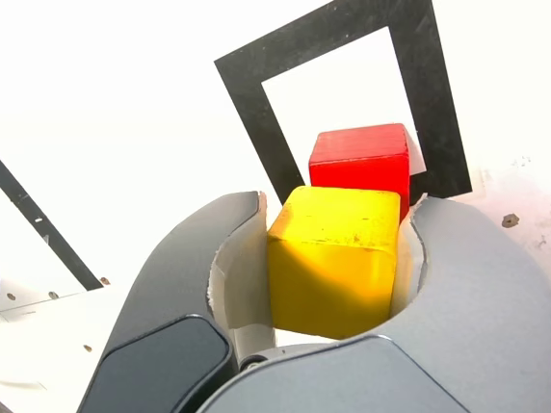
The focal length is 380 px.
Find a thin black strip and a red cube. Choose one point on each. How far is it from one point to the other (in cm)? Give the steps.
Thin black strip: at (51, 231), depth ≈ 27.7 cm
Red cube: at (368, 158), depth ≈ 14.7 cm
Offset across the image ≈ 20.2 cm
Depth offset = 27.7 - 14.7 = 13.0 cm
Distance = √(offset across the image² + depth offset²) = √(20.2² + 13.0²) = 24.0 cm
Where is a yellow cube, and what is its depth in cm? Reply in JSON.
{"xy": [331, 250], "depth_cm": 10.5}
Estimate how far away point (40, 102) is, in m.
0.218
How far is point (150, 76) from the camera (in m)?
0.193
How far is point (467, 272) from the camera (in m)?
0.073
